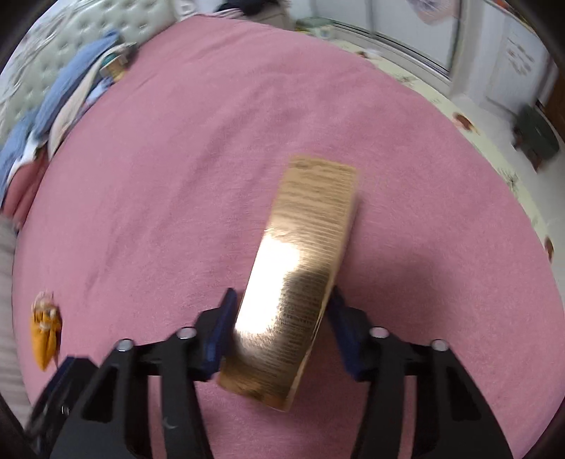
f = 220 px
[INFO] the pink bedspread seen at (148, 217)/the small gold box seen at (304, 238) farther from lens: the pink bedspread
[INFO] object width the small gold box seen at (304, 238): 4 cm
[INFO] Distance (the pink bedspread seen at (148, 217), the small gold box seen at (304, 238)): 16 cm
